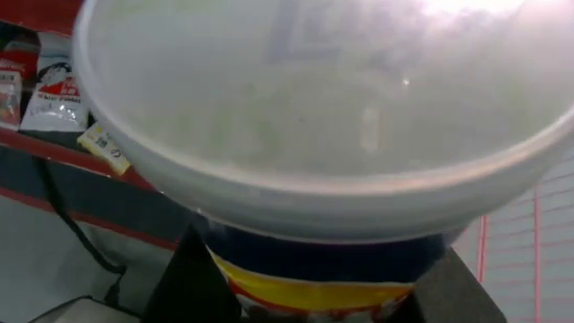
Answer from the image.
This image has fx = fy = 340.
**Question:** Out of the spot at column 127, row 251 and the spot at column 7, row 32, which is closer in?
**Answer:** The spot at column 7, row 32

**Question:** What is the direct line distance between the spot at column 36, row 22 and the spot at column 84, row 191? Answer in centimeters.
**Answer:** About 87 centimeters

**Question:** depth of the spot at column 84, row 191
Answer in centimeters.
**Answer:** About 106 centimeters

